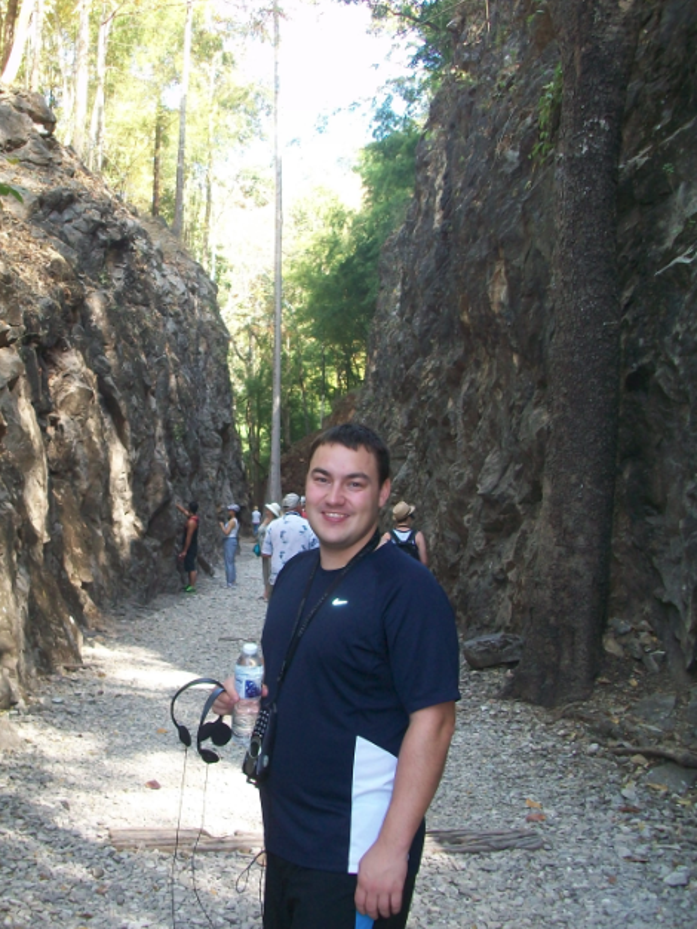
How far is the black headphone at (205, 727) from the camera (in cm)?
290.2
